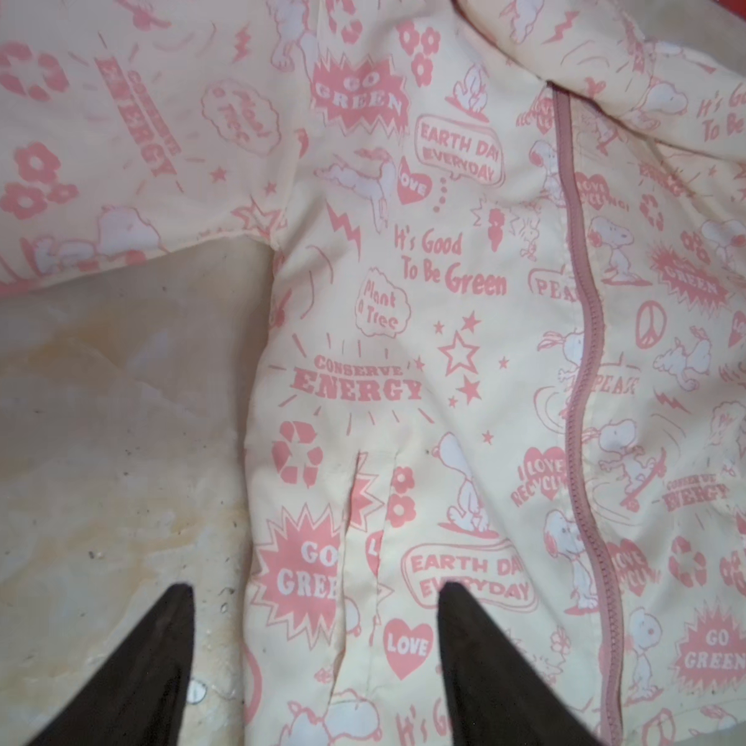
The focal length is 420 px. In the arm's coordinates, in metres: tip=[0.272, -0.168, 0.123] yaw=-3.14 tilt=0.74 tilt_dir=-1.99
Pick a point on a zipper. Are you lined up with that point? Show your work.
Zipper: pixel (582, 268)
Going straight down, the gripper lands at: (231, 530)
Offset right in the image ≈ 0.228 m
Offset up in the image ≈ 0.149 m
Image right, in the arm's axes = (cos(yaw), sin(yaw)) = (cos(-3.14), sin(-3.14)) = (-1.000, -0.002)
Image up, in the arm's axes = (-sin(yaw), cos(yaw)) = (0.002, -1.000)
Move = offset right * image right + offset up * image up = 0.228 * (-1.000, -0.002) + 0.149 * (0.002, -1.000) = (-0.228, -0.149) m
New position = tip + move = (0.272, -0.168) + (-0.228, -0.149) = (0.044, -0.317) m
Length of the move = sqrt((-0.228)^2 + (-0.149)^2) = 0.272 m
Lined up (within 0.02 m)? 0.272 >= 0.02, so no
